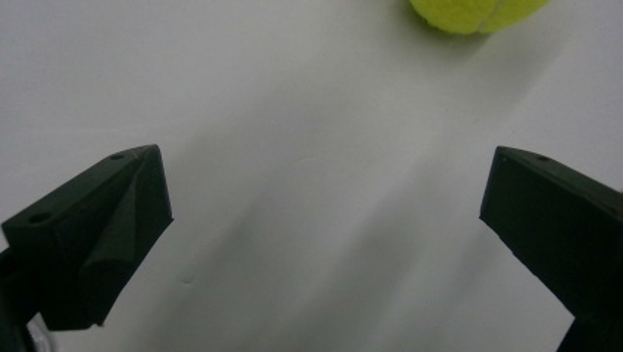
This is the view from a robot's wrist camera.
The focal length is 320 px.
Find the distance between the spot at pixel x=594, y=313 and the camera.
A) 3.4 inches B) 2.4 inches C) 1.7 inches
B) 2.4 inches
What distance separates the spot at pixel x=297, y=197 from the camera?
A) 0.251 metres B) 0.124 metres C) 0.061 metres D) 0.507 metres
B) 0.124 metres
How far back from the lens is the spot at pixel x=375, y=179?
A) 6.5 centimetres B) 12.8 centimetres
B) 12.8 centimetres
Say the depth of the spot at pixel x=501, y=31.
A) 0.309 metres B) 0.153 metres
B) 0.153 metres
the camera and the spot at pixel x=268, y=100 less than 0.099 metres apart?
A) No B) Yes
A) No
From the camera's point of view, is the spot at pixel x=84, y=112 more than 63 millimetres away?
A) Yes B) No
A) Yes
